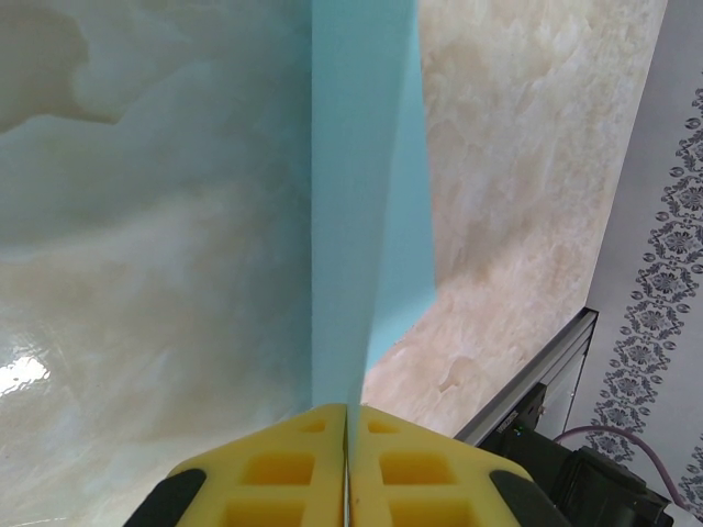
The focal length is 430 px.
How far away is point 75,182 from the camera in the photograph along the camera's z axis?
110 mm

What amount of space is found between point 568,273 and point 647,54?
0.242 metres

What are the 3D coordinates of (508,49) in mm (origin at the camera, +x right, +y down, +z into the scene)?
(93, -123, 243)

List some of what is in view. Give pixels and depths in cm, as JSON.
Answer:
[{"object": "paper", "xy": [363, 187], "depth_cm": 16.7}]

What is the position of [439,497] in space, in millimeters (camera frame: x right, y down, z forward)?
(13, 31, 58)

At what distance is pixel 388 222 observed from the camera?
0.616 ft

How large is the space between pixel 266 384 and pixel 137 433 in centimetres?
5.3

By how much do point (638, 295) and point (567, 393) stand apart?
0.186 meters

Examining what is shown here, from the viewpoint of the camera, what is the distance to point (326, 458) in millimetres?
68

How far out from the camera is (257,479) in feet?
0.230

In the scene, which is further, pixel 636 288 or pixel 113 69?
pixel 636 288

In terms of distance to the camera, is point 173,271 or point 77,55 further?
point 173,271

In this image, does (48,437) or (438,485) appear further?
(48,437)

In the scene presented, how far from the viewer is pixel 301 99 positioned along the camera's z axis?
15.2cm

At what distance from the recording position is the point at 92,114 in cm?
10.8

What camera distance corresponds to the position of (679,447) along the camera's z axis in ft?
2.159

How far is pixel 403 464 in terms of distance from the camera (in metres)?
0.071

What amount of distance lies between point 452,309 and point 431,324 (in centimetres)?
2.4
